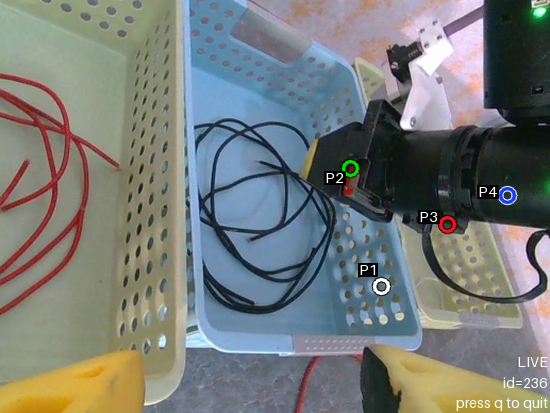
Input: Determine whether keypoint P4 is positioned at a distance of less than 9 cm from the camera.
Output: no
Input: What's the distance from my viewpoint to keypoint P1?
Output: 36.7 cm
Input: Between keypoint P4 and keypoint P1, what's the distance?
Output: 16.7 cm
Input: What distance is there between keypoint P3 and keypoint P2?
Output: 6.7 cm
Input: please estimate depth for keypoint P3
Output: 25.8 cm
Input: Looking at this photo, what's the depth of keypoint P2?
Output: 27.5 cm
